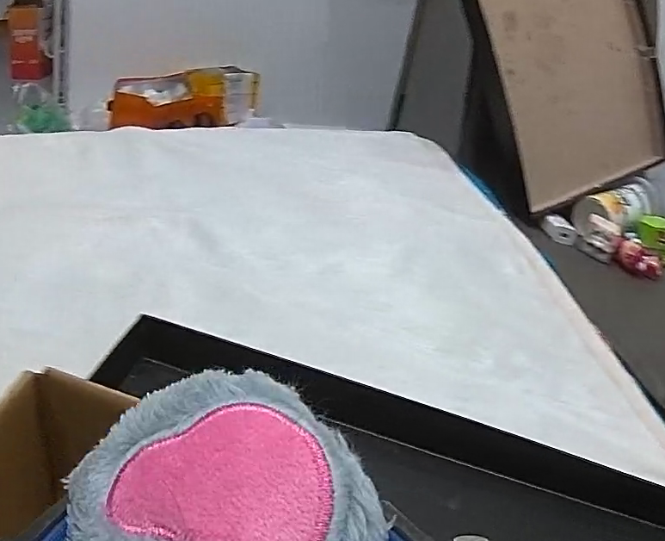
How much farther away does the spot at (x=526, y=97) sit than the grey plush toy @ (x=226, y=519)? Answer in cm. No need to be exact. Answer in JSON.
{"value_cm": 66}

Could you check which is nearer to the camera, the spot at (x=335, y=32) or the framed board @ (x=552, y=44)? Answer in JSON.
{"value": "framed board @ (x=552, y=44)"}

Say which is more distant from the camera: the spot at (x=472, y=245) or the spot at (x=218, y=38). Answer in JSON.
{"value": "spot at (x=218, y=38)"}

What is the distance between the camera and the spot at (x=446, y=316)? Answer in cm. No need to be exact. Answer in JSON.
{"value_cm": 53}

